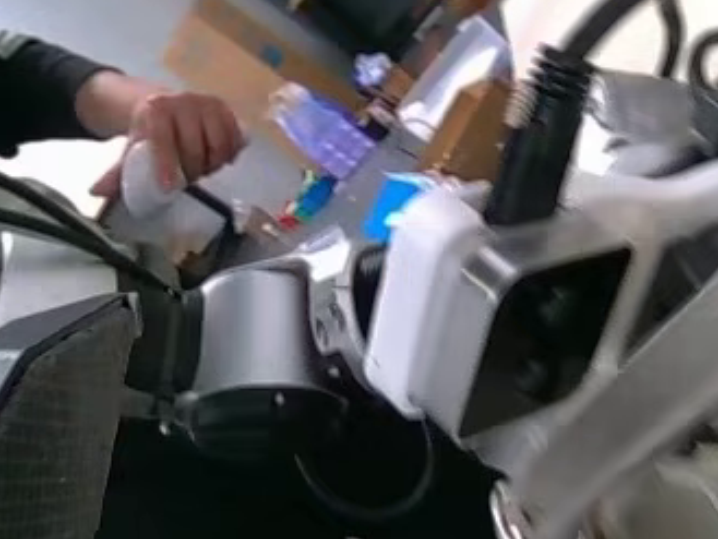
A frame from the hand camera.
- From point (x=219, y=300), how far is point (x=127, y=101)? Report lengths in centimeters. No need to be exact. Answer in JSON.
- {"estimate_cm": 58}
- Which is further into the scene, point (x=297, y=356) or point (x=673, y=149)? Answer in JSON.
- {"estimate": "point (x=297, y=356)"}
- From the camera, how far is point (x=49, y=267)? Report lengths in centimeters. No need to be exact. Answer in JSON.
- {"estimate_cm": 32}
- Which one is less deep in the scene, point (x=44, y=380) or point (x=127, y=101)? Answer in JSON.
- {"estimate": "point (x=44, y=380)"}
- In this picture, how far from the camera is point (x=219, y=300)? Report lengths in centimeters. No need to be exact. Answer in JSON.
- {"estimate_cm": 35}
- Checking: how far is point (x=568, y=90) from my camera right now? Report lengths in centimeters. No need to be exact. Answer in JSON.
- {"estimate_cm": 16}
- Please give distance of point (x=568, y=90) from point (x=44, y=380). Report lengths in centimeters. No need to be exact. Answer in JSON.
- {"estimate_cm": 12}
